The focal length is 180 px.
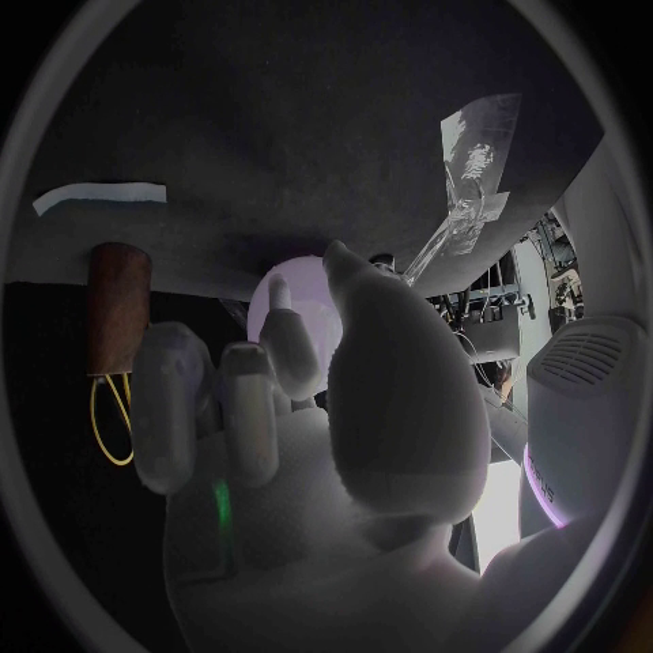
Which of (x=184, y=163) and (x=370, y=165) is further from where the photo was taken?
(x=370, y=165)

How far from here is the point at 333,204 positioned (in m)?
0.160

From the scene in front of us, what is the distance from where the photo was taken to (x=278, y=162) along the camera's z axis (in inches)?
4.27

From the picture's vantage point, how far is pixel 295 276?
20.7cm

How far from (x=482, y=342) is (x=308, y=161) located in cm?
160.7

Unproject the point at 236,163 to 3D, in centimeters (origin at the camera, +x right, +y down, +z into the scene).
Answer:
(-6.0, -9.1, 10.1)

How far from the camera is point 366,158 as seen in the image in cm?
11.2

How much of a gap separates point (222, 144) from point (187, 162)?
29 millimetres

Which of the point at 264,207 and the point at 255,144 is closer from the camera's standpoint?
the point at 255,144

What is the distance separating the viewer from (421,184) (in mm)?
134

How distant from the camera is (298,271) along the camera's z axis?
0.210 meters

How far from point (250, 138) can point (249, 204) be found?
6.0 cm

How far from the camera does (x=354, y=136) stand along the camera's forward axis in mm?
95

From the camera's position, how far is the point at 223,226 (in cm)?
16.1

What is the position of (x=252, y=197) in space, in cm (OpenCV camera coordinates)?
(-6.0, -8.8, 13.6)

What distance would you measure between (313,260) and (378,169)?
0.118 m

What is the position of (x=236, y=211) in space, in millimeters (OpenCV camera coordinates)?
(-79, -85, 146)

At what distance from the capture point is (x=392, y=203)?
0.526 ft

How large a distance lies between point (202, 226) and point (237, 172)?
0.074m

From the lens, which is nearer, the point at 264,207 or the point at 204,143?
the point at 204,143

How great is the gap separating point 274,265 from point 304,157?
0.172 meters
